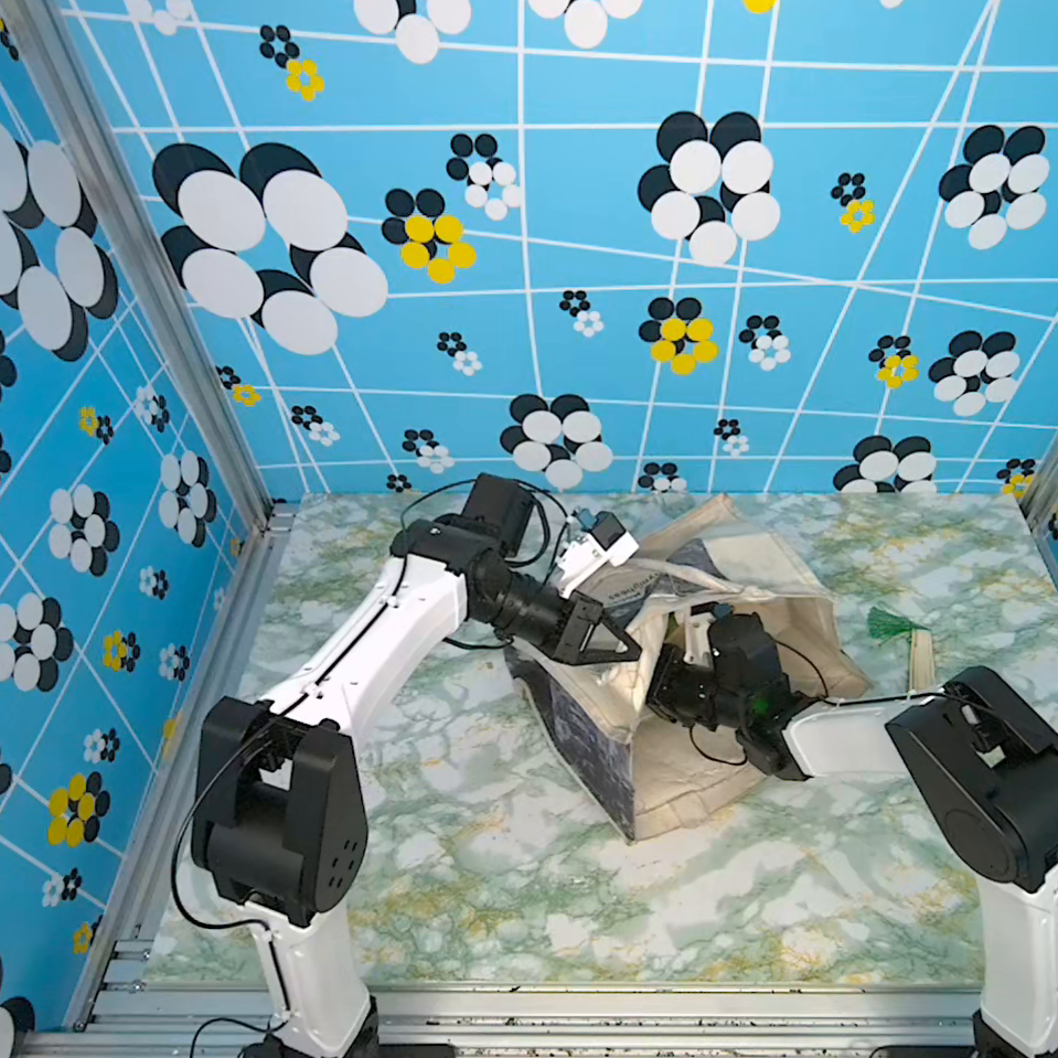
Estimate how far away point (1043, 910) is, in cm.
56.5
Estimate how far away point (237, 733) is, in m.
0.487
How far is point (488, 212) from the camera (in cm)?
92.5
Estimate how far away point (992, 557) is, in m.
1.172
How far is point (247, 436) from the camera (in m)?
1.162
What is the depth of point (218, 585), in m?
1.180
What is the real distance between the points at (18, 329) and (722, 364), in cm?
78.5
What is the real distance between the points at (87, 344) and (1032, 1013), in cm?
108.3
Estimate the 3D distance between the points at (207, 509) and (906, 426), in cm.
99.7
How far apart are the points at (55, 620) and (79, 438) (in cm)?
19.6
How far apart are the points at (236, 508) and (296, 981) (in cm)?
82.8
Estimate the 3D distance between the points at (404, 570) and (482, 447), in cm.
59.8
